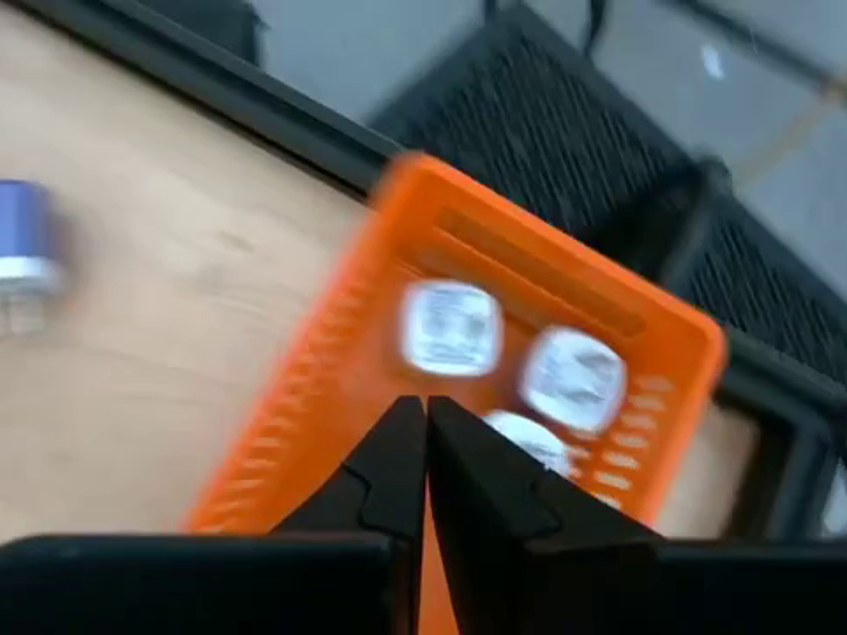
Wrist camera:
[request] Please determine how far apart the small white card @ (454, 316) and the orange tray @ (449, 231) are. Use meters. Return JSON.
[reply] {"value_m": 0.030}
